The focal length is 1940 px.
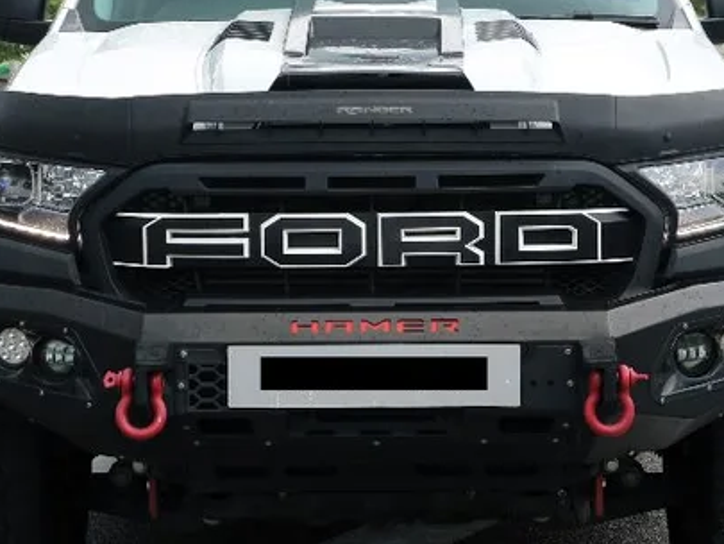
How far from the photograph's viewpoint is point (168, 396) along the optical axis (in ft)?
12.3

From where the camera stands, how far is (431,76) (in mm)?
3877

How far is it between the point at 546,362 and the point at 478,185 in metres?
0.37

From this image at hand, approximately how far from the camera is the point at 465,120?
3763mm

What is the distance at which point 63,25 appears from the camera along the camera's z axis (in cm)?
499

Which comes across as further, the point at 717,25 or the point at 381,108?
the point at 717,25

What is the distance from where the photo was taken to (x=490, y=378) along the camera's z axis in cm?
371

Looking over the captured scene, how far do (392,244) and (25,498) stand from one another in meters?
1.06

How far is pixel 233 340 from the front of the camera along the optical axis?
3.71 m

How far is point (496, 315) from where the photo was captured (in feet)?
12.2

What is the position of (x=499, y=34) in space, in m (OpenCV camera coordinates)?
(0.31, -0.54, 4.41)

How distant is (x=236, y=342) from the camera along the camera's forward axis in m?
3.71

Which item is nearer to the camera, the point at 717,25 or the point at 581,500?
the point at 581,500

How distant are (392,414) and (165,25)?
1.55 metres

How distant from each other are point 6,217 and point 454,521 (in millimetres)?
1110

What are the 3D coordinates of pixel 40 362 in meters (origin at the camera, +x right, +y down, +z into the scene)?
(-0.64, 0.18, 3.89)

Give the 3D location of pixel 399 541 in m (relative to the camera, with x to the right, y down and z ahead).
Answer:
(0.10, 0.71, 5.17)

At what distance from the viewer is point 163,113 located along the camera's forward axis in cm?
382

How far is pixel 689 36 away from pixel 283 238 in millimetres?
1459

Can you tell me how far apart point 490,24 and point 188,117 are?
1026 mm

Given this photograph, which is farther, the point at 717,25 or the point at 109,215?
the point at 717,25
